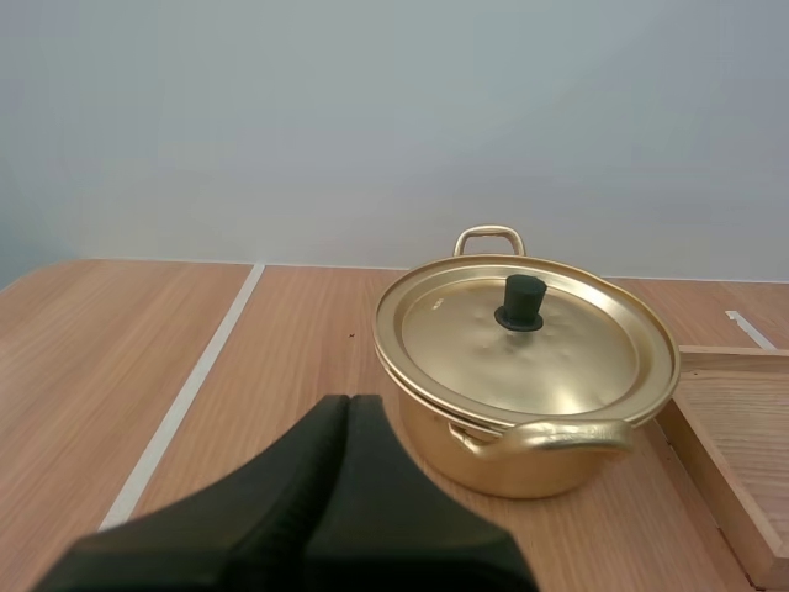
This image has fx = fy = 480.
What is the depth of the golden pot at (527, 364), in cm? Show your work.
True size ≈ 15.5 cm
Edges: (381, 299), (632, 435)
Size in pixels = √((632 - 381)² + (435 - 299)²) = 285 px
Distance from the camera = focal length × true size / size in pixels = 480 × 15.5 / 285 = 26.1 cm
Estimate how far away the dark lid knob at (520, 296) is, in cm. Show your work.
True size ≈ 3.0 cm
Edges: (517, 329), (523, 275)
Size in pixels = √((523 - 517)² + (329 - 275)²) = 54 px
Distance from the camera = focal length × true size / size in pixels = 480 × 3.0 / 54 = 26.7 cm
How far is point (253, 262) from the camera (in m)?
0.49
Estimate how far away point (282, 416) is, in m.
0.31
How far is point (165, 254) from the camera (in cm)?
48.7
